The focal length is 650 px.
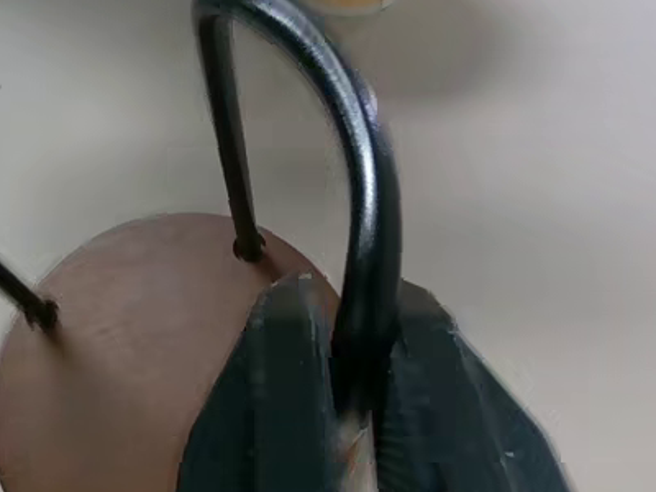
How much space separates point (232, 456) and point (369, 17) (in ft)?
0.727

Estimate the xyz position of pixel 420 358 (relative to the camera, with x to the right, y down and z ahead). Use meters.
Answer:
(0.010, 0.013, 0.075)

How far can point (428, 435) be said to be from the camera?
0.218 ft

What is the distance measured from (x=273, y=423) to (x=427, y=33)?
0.218 m

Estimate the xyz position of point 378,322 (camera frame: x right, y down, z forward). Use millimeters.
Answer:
(6, 9, 77)

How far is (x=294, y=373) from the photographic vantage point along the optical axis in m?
0.071

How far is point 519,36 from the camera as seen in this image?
25.6cm

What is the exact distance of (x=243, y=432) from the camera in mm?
67

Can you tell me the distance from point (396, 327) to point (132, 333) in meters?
0.105

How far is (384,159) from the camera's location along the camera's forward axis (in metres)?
0.075

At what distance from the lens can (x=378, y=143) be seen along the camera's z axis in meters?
0.075

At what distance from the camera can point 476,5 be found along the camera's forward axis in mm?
262

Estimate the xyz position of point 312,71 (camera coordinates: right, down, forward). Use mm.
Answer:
(-2, -21, 77)

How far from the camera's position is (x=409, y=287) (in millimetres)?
86

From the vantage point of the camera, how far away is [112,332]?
16.4 cm
